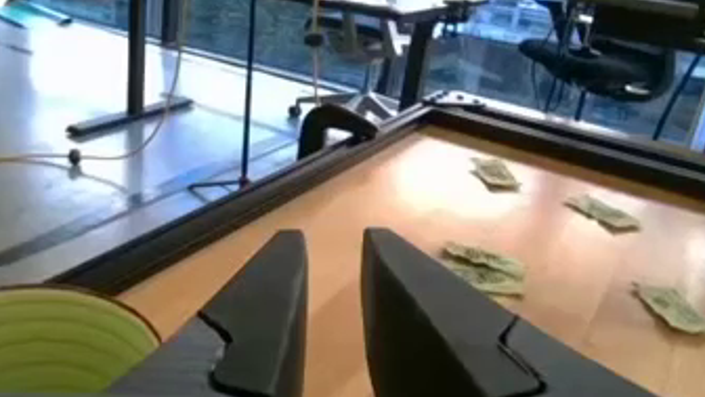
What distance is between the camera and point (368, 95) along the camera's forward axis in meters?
3.174

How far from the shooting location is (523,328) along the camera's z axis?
76mm

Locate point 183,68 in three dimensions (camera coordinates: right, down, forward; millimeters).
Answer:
(-933, -716, 3627)

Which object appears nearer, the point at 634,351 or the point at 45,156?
the point at 634,351

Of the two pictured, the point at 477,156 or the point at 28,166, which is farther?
the point at 28,166

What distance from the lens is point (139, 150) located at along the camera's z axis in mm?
2644

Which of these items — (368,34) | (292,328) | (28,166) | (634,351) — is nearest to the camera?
(292,328)

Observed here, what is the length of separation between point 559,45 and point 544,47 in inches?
3.26

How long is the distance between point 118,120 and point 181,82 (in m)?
0.691

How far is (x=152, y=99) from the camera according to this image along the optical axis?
3.138m

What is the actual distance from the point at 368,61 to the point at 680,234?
88.03 inches

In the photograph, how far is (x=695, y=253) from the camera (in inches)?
23.92

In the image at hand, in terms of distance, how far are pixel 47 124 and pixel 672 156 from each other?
8.412 feet

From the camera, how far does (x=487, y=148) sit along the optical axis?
0.771 meters

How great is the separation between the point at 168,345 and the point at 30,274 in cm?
191.4

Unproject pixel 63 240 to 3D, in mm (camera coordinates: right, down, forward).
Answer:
(-860, 129, 1946)

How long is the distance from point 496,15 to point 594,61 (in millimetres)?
590

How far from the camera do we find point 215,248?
1.562ft

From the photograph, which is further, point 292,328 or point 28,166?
point 28,166

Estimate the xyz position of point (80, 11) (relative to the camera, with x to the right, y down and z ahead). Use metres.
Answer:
(-1.721, -1.181, 4.043)

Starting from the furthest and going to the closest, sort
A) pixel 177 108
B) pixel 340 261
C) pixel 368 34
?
1. pixel 177 108
2. pixel 368 34
3. pixel 340 261

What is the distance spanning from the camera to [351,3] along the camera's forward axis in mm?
1950

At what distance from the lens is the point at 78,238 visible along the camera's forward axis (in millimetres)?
1972
